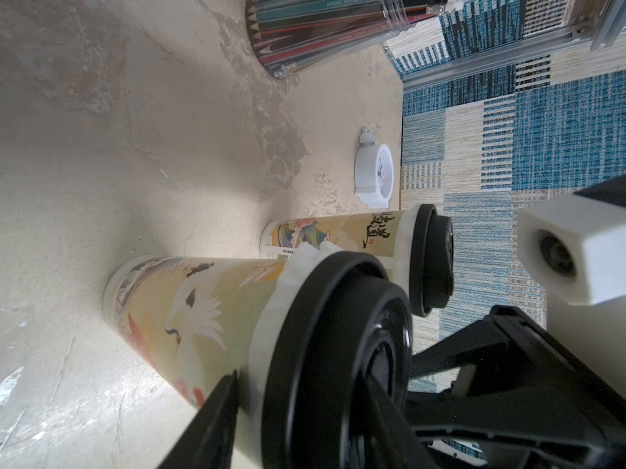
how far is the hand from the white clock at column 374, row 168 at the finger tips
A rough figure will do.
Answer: 42 cm
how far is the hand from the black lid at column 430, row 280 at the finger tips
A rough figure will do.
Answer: 16 cm
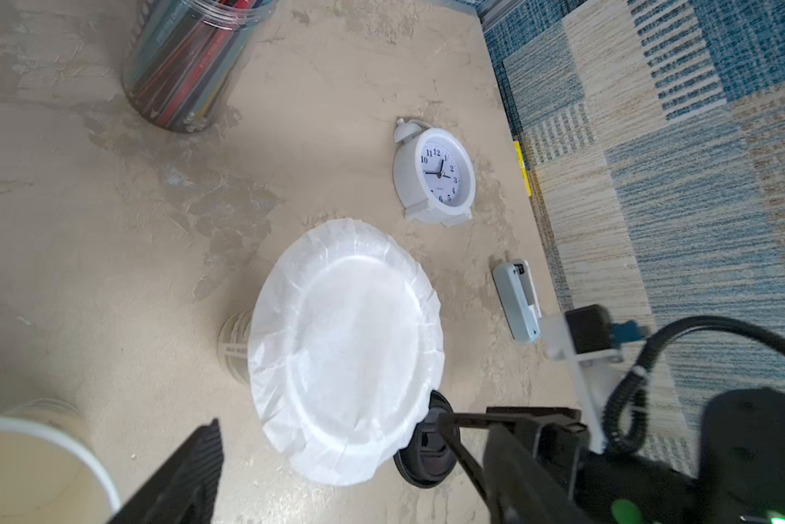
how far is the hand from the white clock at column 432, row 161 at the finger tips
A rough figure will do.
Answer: 41 cm
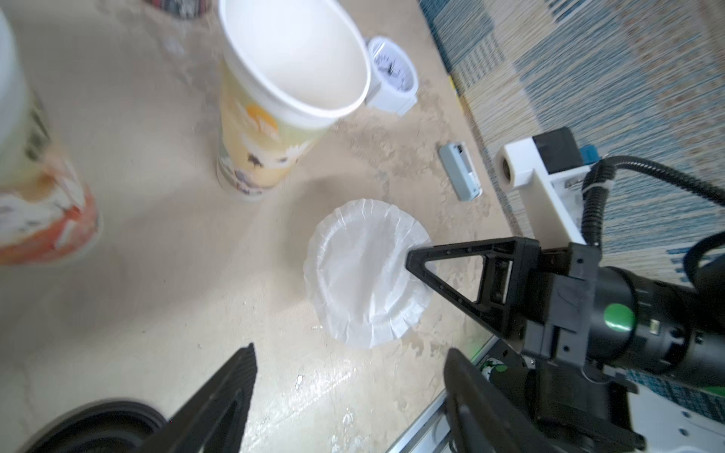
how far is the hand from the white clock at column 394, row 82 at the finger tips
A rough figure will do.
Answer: 43 cm
